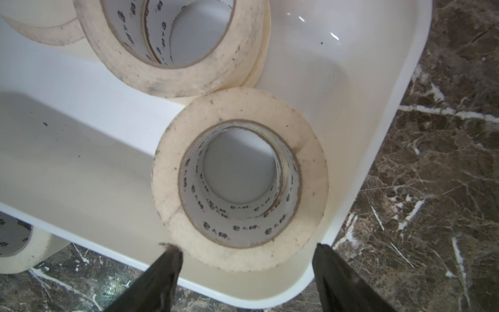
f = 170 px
the roll at (247, 236) forward separation from fingertips along the tool axis (cm) = 2.7
